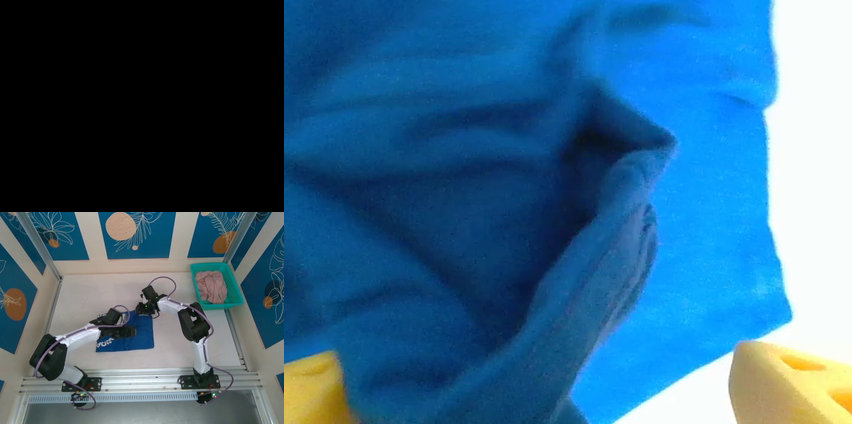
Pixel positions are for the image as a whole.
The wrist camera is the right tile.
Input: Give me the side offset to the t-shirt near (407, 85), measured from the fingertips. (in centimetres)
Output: 3.8 centimetres to the left
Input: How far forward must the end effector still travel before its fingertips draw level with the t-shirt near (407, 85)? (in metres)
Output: 0.050 metres
